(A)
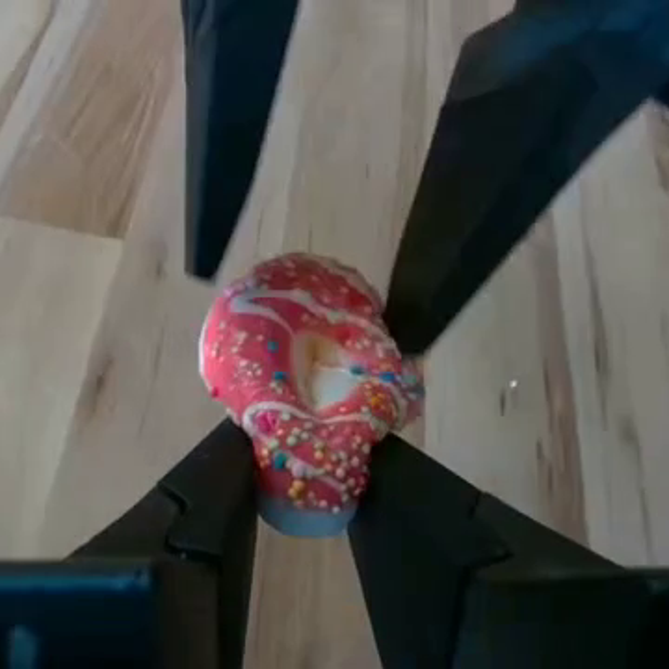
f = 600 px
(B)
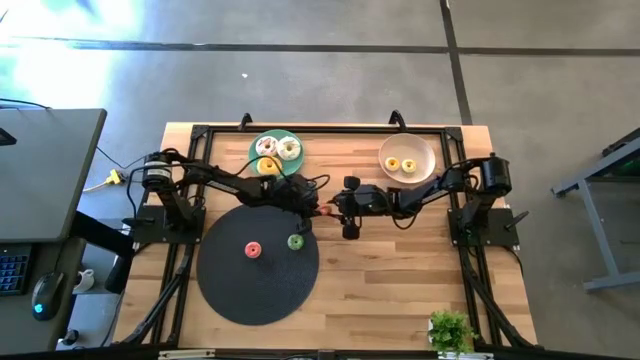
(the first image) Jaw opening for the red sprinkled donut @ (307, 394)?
28 mm
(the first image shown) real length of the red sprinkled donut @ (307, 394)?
39 mm
